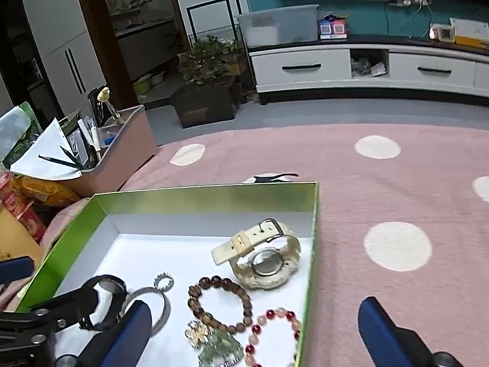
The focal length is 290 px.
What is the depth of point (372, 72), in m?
1.512
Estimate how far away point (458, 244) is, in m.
0.256
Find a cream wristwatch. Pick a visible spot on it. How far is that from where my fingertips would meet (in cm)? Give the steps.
Where the fingertips would meet: pixel (259, 303), depth: about 12.9 cm
Cream wristwatch: pixel (264, 267), depth: about 26.6 cm
Ahead = object depth - fingertip depth = 26.6 - 12.9 = 13.7 cm
Right of the fingertips: about 0.6 cm
Down from the fingertips: about 0.4 cm
Total distance = sqrt(ahead^2 + right^2 + down^2) = sqrt(13.7^2 + 0.6^2 + 0.4^2) = 13.7 cm
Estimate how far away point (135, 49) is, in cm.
257.2
